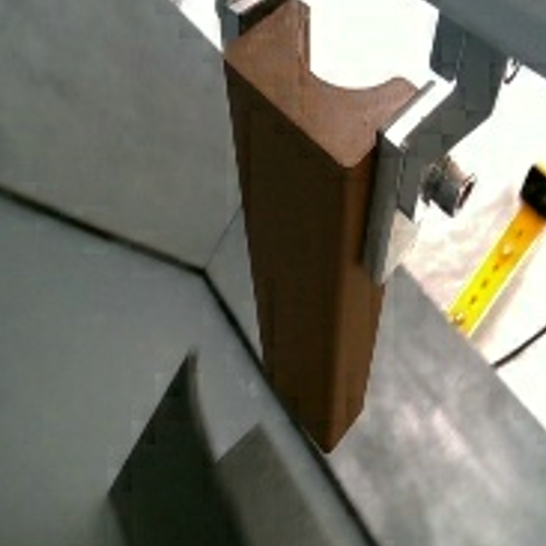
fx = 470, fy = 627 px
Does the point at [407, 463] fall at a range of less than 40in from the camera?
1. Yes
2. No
1
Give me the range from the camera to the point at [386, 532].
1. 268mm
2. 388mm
2
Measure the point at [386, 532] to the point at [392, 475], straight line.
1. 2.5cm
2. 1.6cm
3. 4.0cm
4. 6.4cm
3
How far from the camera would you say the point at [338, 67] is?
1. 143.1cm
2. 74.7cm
2
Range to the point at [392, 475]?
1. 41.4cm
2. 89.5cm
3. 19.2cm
1
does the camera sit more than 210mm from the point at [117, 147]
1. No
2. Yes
2
